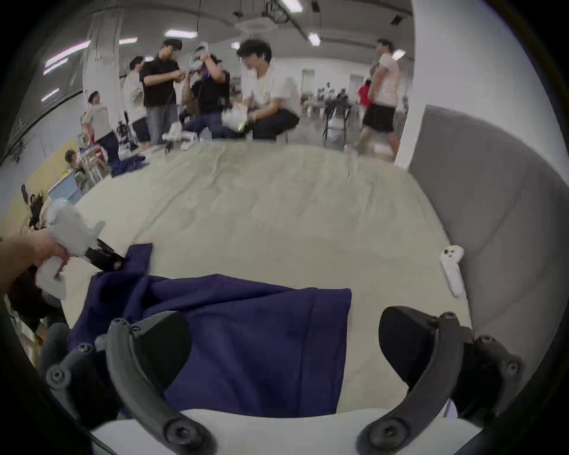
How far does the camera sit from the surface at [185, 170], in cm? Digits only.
61.2
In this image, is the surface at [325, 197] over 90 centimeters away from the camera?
Nope.
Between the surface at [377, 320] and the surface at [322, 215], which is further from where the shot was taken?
surface at [322, 215]
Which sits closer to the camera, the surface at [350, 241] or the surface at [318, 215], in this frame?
surface at [350, 241]
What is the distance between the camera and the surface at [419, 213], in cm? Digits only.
44.0
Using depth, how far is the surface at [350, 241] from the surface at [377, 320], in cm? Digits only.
17.8
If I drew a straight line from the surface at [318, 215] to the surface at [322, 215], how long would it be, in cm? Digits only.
1.0
